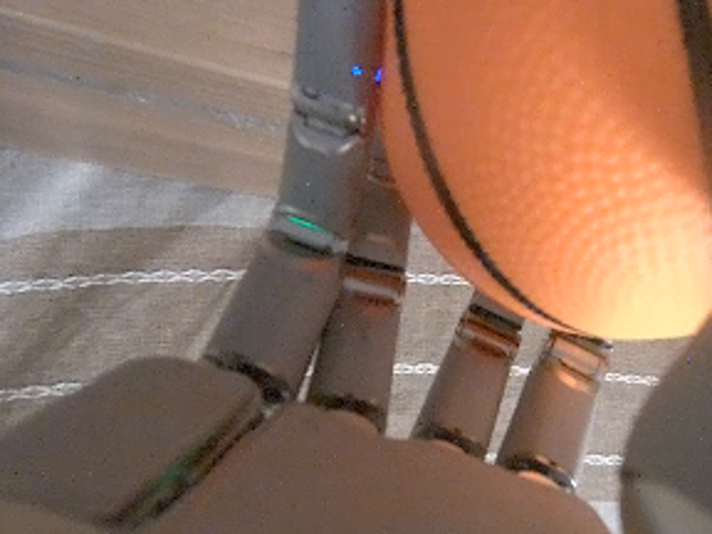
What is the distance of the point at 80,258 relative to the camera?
68.5 centimetres

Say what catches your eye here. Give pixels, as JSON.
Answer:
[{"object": "ball", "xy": [641, 65]}]

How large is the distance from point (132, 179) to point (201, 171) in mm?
111

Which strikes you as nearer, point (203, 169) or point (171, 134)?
point (171, 134)

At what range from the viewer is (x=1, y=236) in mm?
674

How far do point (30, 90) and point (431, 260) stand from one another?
0.41 meters

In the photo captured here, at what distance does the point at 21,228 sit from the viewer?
677 millimetres

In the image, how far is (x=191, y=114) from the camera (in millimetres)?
456

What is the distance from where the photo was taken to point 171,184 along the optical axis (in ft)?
2.29

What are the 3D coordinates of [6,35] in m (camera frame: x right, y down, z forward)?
(-0.192, -0.121, 0.385)

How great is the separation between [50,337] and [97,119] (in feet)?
0.88

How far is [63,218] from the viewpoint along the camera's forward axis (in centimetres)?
68.6

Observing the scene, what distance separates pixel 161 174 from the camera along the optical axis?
2.197ft

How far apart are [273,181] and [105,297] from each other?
0.23m

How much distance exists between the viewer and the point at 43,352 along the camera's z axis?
0.68m

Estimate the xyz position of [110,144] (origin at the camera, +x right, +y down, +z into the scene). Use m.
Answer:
(-0.214, -0.101, 0.584)
